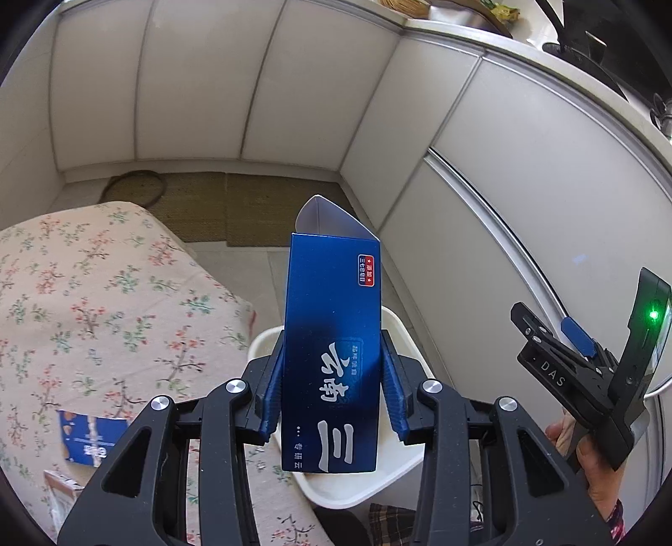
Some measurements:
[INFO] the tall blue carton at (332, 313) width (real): 37 mm
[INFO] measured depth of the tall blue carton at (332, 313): 99 mm
